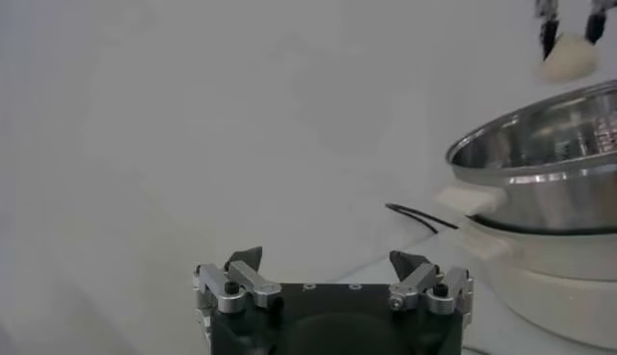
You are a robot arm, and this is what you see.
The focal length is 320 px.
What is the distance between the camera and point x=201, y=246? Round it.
0.59 meters
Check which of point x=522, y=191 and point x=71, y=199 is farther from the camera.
point x=71, y=199
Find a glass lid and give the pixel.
not in the image
